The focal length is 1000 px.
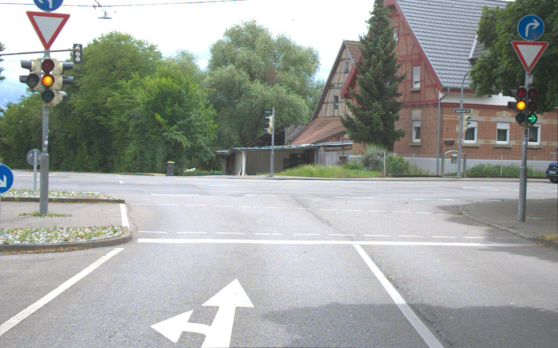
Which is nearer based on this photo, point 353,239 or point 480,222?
point 353,239

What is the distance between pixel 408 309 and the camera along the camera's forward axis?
9744mm

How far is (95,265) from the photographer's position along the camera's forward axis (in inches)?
475

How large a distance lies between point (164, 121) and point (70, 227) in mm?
51820

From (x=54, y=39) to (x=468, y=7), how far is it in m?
42.7

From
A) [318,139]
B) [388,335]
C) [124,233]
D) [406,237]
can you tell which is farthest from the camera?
[318,139]

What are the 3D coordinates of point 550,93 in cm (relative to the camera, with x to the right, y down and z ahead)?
(772, -215, 2811)

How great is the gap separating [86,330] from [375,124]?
154 feet

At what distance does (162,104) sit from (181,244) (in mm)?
53573

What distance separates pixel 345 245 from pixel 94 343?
8.44 meters

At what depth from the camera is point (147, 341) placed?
7736 millimetres

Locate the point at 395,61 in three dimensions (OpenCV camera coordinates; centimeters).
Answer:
(641, -589, 5414)

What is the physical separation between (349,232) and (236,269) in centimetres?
635

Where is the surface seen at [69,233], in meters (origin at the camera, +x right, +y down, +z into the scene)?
(-3.08, 0.94, 14.80)

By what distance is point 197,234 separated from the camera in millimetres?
16578

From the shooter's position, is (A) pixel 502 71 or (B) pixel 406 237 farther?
(A) pixel 502 71

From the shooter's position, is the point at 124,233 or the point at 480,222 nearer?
the point at 124,233

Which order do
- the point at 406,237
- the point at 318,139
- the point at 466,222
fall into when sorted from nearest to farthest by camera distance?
the point at 406,237 < the point at 466,222 < the point at 318,139

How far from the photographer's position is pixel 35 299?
946 centimetres

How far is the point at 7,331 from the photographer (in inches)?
309

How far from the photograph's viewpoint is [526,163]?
54761 millimetres

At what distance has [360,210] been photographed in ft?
83.4

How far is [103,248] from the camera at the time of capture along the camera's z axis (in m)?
13.8
